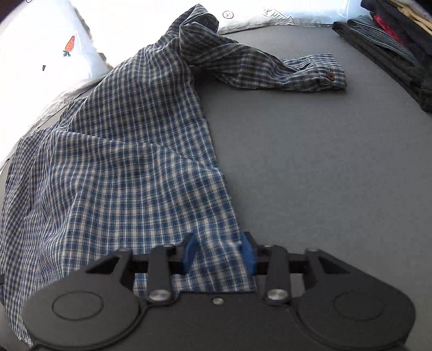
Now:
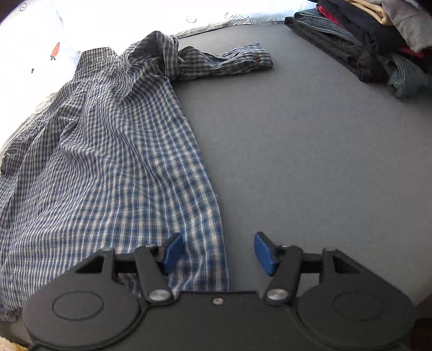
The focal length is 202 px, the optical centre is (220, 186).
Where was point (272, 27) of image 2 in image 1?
[317, 30]
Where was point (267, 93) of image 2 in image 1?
[345, 122]
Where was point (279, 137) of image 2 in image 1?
[369, 188]
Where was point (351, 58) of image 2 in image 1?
[413, 83]
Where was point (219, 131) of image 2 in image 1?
[304, 175]
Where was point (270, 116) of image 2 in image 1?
[356, 158]
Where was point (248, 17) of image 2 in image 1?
[290, 16]
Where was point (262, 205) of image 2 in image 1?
hidden
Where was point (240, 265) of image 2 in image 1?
hidden
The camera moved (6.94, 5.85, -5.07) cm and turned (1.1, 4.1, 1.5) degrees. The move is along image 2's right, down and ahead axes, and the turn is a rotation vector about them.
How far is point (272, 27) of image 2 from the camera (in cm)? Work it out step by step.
Same point in image 1: (317, 30)
Lens distortion: too large to triangulate
Depth by eye ≈ 44.3 cm
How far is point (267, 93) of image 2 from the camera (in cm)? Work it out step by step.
Same point in image 1: (345, 122)
Lens distortion: too large to triangulate
Depth by eye ≈ 27.0 cm
